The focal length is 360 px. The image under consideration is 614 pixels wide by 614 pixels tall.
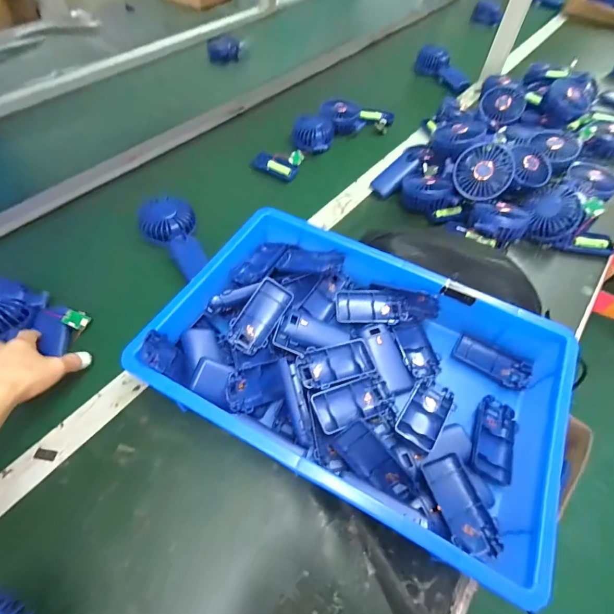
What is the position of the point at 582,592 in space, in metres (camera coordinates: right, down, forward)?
(0.847, 0.876, 1.114)

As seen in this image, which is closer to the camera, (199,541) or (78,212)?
(199,541)

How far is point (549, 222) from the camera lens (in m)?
0.581

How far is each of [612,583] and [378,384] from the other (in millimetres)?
1278

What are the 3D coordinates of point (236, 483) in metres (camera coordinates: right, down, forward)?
(-0.075, 0.189, 0.386)

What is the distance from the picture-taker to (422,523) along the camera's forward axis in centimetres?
32.8

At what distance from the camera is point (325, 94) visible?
94.9 centimetres

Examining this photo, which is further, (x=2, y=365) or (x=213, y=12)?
(x=213, y=12)

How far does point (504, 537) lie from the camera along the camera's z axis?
343 mm

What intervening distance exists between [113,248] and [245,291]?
0.391 metres

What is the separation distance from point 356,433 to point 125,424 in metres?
0.263

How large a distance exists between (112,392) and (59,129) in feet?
2.660

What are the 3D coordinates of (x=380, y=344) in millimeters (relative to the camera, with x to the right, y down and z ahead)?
(95, 49, 469)

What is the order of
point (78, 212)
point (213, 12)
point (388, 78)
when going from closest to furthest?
point (78, 212)
point (388, 78)
point (213, 12)

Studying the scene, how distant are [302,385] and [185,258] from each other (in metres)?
0.282

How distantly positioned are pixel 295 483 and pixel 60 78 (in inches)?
40.80

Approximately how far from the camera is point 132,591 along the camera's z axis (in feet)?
1.099

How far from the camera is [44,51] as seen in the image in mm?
958

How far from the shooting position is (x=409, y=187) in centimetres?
63.8

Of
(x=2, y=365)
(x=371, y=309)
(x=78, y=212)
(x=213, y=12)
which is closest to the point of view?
(x=2, y=365)

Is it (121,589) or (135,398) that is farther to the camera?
(135,398)

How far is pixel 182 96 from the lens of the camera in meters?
1.076

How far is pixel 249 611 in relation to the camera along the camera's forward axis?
33.2cm
